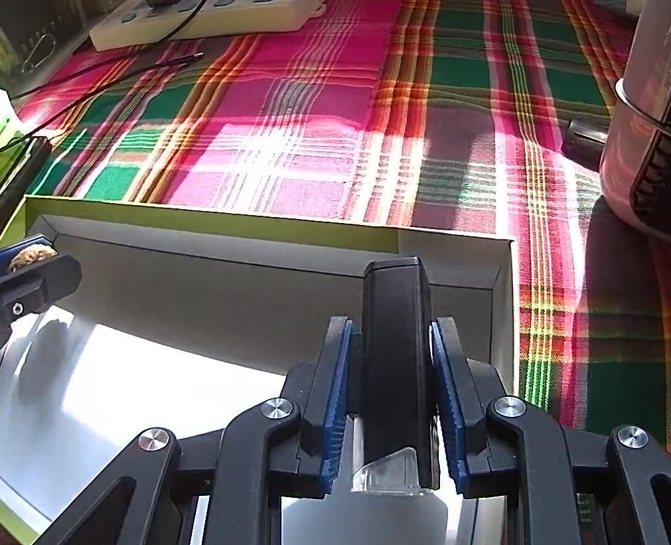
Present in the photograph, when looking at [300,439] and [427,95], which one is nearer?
[300,439]

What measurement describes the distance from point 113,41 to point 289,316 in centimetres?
36.7

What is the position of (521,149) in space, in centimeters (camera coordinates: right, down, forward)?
(9.1, -5.9, 17.9)

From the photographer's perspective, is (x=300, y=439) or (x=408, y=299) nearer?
(x=300, y=439)

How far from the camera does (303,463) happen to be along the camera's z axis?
0.233ft

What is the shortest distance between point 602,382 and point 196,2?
15.50 inches

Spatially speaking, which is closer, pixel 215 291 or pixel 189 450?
pixel 189 450

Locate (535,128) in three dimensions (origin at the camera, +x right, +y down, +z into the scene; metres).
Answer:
(0.106, -0.076, 0.189)

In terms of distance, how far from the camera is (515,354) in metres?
0.10

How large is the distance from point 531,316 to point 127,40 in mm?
413

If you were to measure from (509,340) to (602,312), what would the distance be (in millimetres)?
61

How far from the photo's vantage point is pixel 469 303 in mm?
145

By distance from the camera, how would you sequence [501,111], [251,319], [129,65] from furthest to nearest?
[129,65]
[501,111]
[251,319]

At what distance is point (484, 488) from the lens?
6.5 cm

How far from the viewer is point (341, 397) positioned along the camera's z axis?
0.09 meters

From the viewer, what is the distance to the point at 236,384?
0.15 meters

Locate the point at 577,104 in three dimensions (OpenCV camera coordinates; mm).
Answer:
(141, -97, 195)

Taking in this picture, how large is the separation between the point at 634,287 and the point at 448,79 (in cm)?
16.1

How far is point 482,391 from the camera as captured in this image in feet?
0.27

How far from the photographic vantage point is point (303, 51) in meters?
0.26

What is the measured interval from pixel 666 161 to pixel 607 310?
63mm

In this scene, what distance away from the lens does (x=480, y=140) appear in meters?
0.19

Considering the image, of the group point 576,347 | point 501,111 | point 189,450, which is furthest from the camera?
point 501,111
